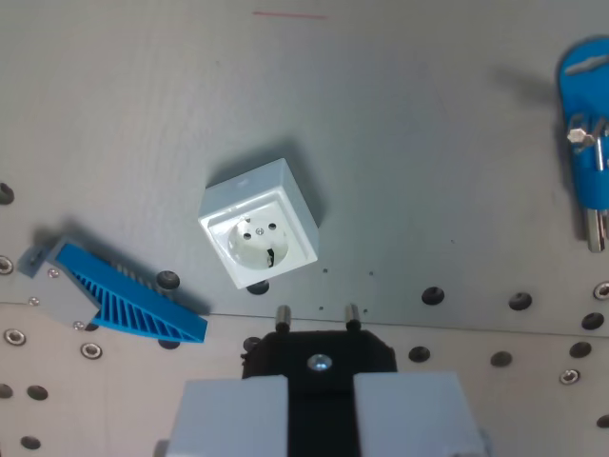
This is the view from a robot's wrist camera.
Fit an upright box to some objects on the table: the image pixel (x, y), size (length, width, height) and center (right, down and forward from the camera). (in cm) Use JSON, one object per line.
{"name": "white power socket", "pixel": [259, 223], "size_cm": [6.3, 6.2, 5.1], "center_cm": [-2.9, -0.6, 39.7]}
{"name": "blue tool holder", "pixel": [126, 305], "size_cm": [11.9, 3.4, 3.6], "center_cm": [-13.3, 5.4, 44.0]}

